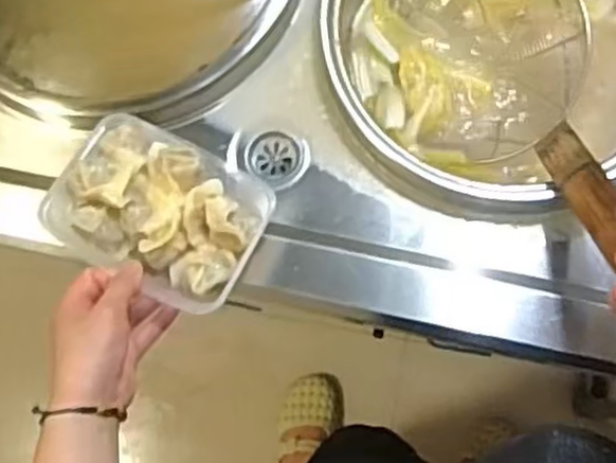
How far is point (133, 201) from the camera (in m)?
0.604
